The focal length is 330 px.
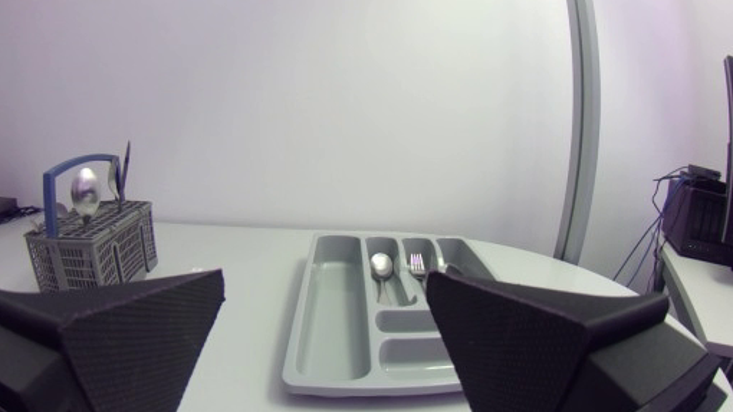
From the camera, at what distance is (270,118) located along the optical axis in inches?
29.09

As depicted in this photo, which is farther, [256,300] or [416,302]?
[256,300]

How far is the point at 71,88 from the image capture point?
2.054ft

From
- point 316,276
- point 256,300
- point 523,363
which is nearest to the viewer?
point 523,363

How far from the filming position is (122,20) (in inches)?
23.88

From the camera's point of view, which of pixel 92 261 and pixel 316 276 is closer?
pixel 92 261

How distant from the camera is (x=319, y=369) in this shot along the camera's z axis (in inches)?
12.53

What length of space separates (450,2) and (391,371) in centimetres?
82.7

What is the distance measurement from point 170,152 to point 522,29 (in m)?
1.019

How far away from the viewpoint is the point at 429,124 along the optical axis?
786mm

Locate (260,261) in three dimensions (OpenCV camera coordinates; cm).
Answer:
(-19.7, 10.7, 58.7)

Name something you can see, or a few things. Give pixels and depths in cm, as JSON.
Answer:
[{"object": "basket", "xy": [94, 246], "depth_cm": 29.9}, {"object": "organizer", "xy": [377, 317], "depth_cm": 36.4}]

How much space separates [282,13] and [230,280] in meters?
0.620

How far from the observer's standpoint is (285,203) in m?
0.794

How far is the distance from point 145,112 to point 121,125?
0.300ft

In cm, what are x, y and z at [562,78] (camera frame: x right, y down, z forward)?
(59.8, -36.9, 79.6)

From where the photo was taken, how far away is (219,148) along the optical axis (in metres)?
0.740

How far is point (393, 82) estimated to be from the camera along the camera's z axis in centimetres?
75.0
